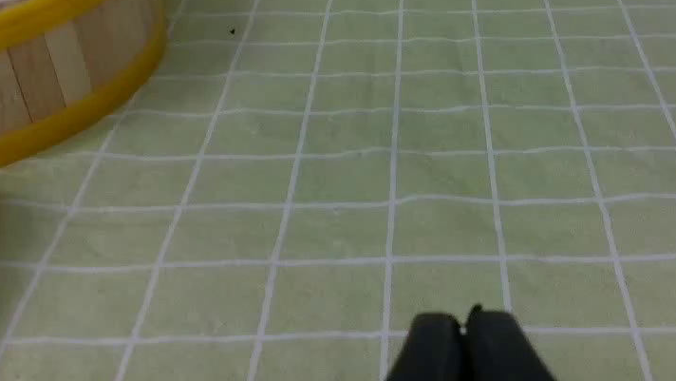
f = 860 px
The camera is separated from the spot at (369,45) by 0.522 metres.
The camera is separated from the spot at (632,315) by 0.333 metres.
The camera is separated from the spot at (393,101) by 0.470 metres.
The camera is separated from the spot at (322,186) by 0.414 metres.
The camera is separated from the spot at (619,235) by 0.370 metres.
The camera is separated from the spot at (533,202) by 0.391 metres.
